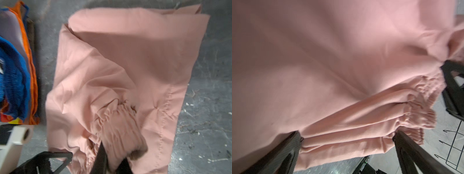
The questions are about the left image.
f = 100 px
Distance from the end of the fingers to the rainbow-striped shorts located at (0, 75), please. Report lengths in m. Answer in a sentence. The rainbow-striped shorts located at (0, 75) is located 0.319 metres from the end effector's fingertips.
